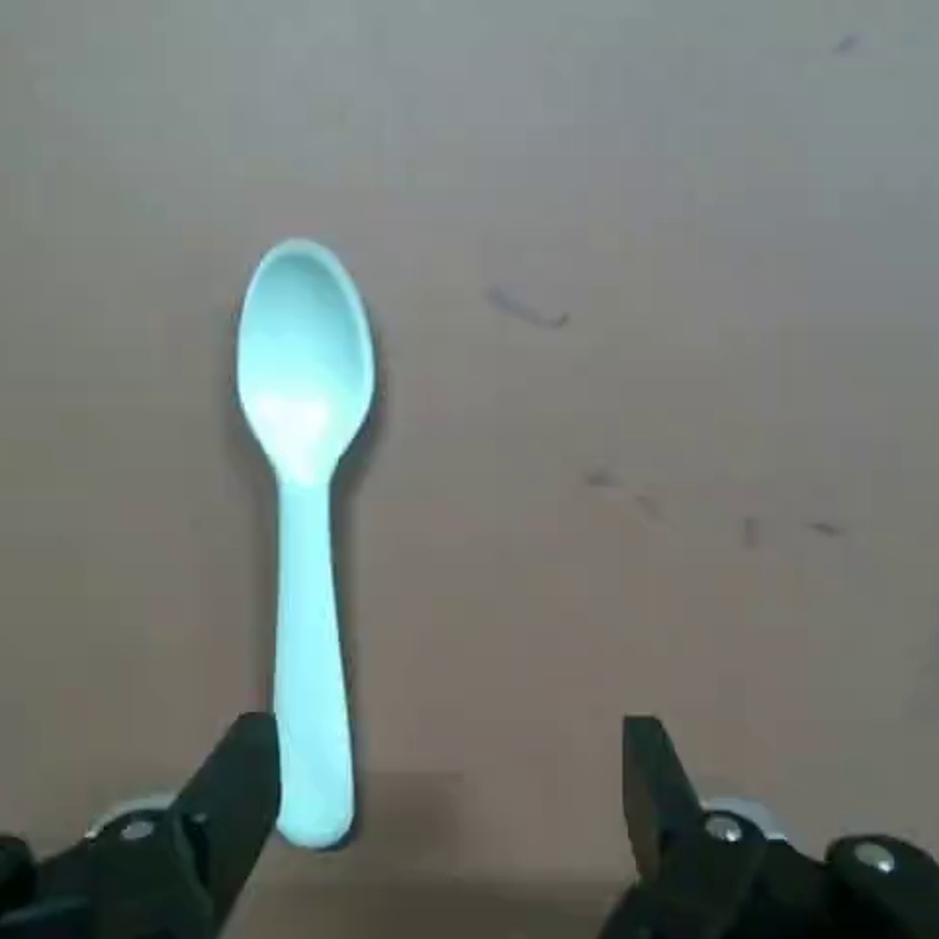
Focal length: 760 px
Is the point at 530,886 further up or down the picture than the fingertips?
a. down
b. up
a
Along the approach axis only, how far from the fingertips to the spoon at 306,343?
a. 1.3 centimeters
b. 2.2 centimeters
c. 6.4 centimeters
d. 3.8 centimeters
d
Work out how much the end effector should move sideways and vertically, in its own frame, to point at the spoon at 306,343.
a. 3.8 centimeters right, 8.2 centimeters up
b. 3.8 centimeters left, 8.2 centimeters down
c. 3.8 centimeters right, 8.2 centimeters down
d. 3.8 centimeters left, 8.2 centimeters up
d
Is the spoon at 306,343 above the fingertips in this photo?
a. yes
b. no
a
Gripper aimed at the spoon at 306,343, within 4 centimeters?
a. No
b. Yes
a
